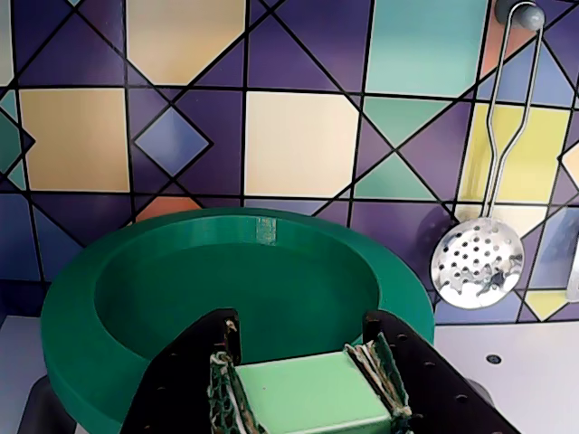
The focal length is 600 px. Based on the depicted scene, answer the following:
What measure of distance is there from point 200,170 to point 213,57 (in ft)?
0.19

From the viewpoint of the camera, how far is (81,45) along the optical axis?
0.866 ft

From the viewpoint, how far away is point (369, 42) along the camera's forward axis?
0.28 m

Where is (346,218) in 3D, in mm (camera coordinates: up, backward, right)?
(-2, -323, 19)

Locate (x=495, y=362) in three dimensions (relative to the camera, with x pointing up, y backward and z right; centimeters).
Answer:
(-8.9, -35.1, 11.1)

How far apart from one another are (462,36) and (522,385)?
197 mm

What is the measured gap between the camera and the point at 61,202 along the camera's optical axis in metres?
0.30

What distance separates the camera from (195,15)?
26.2cm

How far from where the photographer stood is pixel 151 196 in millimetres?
304

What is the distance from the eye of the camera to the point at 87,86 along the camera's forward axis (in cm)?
27.3

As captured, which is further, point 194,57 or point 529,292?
point 529,292

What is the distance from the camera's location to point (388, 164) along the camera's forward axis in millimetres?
309

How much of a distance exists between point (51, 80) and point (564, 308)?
0.34 m

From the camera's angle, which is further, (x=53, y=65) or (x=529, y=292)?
(x=529, y=292)

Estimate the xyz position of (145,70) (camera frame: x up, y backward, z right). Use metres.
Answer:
(0.067, -0.272, -0.077)

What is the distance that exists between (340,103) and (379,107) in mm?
20

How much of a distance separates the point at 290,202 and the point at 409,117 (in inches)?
2.97

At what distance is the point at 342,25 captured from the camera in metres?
0.27

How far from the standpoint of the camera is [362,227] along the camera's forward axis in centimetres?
32.7

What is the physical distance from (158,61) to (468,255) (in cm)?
19.0
